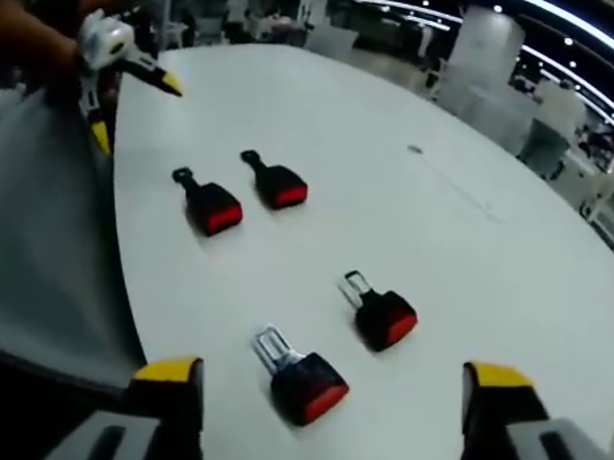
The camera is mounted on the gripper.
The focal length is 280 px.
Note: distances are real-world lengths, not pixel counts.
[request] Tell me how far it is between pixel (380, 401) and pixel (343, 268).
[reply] ~5.9 inches
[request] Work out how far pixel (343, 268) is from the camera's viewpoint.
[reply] ~12.1 inches
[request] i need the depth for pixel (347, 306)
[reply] ~10.7 inches
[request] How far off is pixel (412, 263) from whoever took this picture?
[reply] ~13.0 inches
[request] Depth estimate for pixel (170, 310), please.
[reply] ~9.2 inches
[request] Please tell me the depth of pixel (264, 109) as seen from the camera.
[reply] ~24.6 inches
